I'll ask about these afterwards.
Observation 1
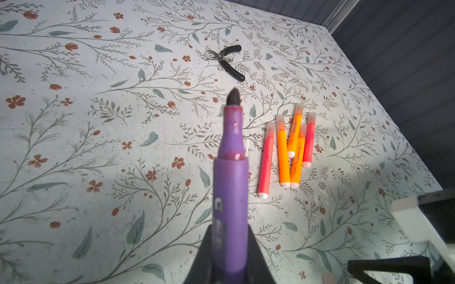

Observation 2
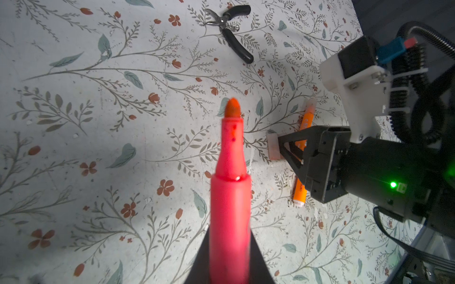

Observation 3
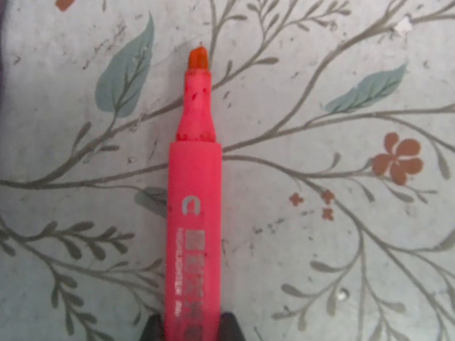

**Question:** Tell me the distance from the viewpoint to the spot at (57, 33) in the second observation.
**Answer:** 15.2 cm

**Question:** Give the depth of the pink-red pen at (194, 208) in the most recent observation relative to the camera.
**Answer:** 8.8 cm

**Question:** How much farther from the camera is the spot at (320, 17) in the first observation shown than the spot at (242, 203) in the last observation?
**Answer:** 54.8 cm

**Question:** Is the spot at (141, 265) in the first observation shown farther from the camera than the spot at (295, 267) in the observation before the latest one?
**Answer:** No

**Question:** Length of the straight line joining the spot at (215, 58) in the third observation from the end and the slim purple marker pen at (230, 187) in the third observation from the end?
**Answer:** 33.1 cm

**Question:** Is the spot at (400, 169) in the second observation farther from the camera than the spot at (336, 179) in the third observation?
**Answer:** Yes

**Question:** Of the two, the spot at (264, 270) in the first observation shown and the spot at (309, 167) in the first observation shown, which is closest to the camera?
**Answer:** The spot at (264, 270) in the first observation shown

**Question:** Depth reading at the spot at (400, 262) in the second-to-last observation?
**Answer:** 33.9 cm

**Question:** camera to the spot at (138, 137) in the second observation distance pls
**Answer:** 16.5 cm

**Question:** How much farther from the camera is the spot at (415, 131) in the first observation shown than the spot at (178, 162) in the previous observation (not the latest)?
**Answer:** 32.0 cm

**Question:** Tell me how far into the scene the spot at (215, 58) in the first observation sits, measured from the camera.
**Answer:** 33.7 cm

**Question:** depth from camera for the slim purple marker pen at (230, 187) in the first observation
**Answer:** 6.0 cm

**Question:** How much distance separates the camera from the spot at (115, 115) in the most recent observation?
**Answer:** 9.8 cm

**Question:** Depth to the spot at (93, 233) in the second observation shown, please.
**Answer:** 13.5 cm

